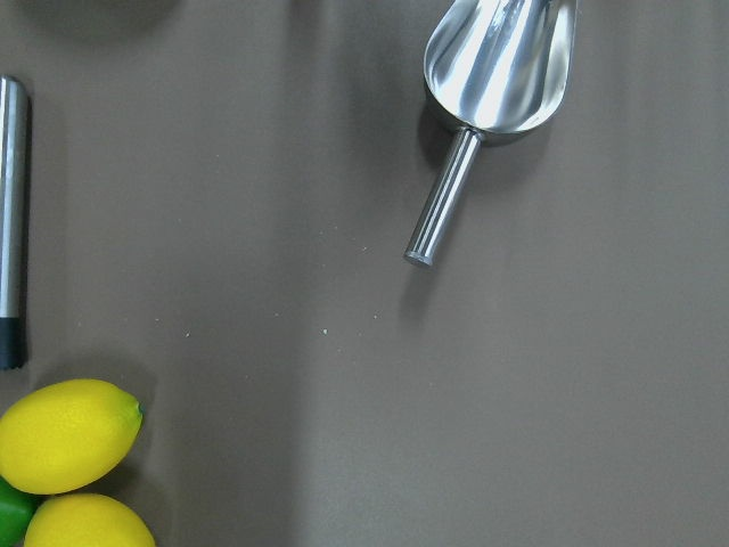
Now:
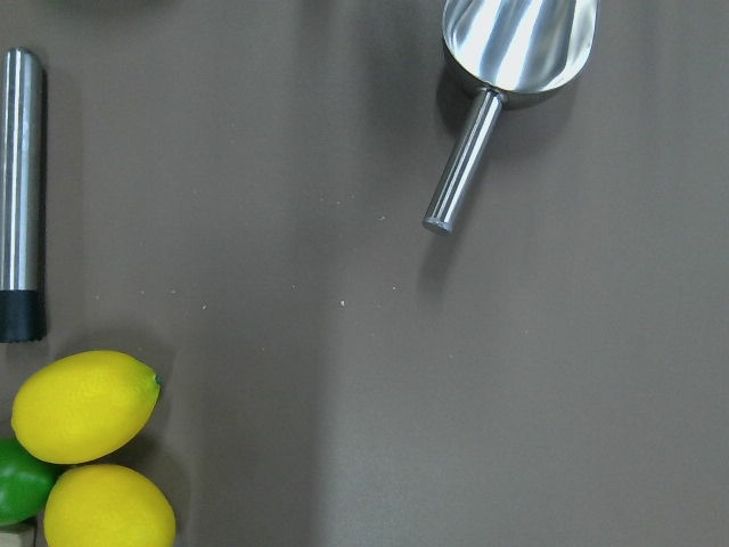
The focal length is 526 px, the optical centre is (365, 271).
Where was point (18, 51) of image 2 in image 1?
[4, 79]
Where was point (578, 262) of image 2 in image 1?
[552, 293]
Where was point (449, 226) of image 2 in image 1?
[429, 260]
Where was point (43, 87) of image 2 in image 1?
[28, 114]
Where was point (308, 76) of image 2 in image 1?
[293, 109]
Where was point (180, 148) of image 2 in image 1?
[165, 177]
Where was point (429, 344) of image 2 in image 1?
[410, 372]
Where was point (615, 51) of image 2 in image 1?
[588, 91]
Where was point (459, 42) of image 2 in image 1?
[440, 82]
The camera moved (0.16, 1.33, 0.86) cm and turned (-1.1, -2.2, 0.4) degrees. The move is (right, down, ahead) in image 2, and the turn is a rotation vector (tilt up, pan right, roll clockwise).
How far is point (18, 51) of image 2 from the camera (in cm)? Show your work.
In image 1: (4, 79)
Lens distortion: small
Corrected for the turn = (4, 79) rotated by (1.1, 2.2, -0.4) degrees = (29, 75)
Disparity in y = 75 - 51 = 24 px
Pixels from centre = 75 - 271 = -196 px
Depth = (focal length * move down - pixels from centre * move ahead) / disparity = (526 * 1.33 - (-196) * 0.86) / 24 = (699.58 - (-168.56)) / 24 = 868.14 / 24 = 36.2 cm
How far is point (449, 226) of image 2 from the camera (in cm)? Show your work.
In image 1: (429, 260)
Lens distortion: small
Corrected for the turn = (429, 260) rotated by (1.1, 2.2, -0.4) degrees = (450, 249)
Disparity in y = 249 - 226 = 23 px
Pixels from centre = 249 - 271 = -22 px
Depth = (focal length * move down - pixels from centre * move ahead) / disparity = (526 * 1.33 - (-22) * 0.86) / 23 = (699.58 - (-18.92)) / 23 = 718.5 / 23 = 31.2 cm
